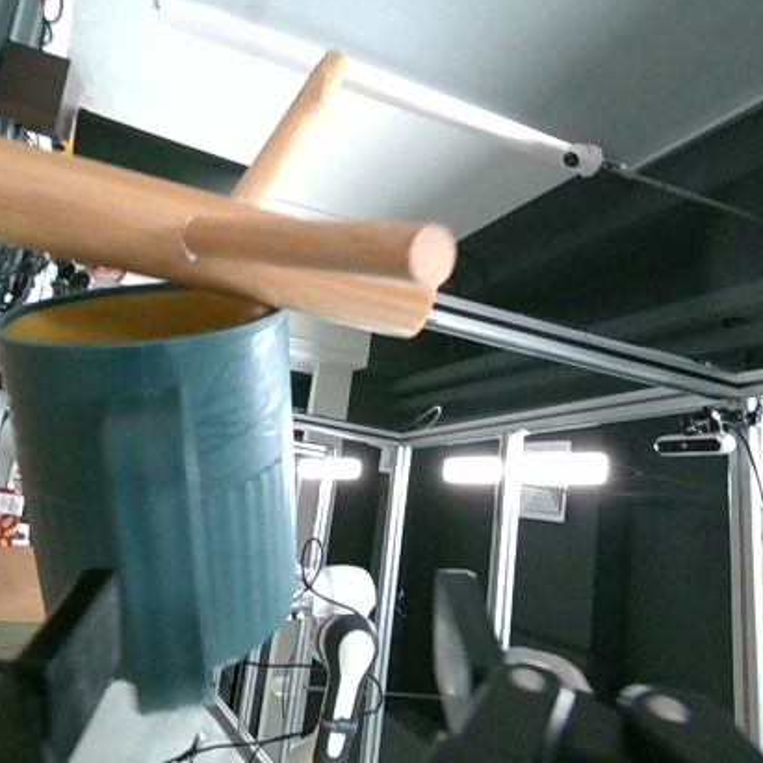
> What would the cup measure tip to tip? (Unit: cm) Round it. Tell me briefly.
Roughly 10 cm.
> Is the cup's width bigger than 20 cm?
No
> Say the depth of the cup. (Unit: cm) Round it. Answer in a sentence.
It's 16 cm away.
